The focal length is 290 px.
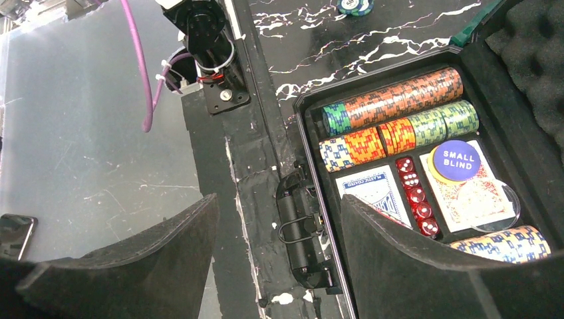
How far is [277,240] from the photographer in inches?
14.73

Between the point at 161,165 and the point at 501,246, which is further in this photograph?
the point at 161,165

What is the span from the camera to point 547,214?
27.2 centimetres

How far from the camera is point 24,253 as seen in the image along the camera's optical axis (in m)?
0.46

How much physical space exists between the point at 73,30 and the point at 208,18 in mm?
426

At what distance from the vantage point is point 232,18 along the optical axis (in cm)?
50.2

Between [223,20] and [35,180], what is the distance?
1.424ft

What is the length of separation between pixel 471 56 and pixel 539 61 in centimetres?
6.2

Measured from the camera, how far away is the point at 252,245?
37.7 cm

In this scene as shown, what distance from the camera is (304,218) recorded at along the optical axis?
1.157 ft

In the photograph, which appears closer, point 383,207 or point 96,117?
point 383,207

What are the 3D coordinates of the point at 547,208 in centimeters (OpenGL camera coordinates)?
(25.2, -4.4, -27.1)

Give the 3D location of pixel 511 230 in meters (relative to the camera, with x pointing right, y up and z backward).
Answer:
(0.228, -0.068, -0.284)

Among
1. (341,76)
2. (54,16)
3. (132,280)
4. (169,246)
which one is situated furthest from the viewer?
(54,16)

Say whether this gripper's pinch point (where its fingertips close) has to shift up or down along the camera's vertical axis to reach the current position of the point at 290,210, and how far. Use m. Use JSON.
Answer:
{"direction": "down", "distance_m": 0.041}

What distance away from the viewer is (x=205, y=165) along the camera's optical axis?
0.43 metres

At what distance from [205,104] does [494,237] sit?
41.1 centimetres

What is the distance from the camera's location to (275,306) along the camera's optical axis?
35.0 cm

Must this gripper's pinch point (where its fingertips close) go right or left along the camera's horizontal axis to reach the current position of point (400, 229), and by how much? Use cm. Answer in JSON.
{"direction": "right", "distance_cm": 4.1}

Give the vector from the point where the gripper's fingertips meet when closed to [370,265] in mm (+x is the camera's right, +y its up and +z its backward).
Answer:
(32, -17, 50)

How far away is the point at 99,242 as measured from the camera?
43.2cm

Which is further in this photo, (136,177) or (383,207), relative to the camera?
(136,177)

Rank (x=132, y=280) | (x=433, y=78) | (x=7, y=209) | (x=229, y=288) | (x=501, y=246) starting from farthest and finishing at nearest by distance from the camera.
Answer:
(x=7, y=209) → (x=229, y=288) → (x=433, y=78) → (x=501, y=246) → (x=132, y=280)

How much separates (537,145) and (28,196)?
2.385 feet

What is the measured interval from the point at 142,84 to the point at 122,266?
51.7cm

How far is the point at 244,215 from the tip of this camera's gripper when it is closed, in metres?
0.25

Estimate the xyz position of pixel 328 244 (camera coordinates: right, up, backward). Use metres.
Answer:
(0.057, -0.101, -0.354)
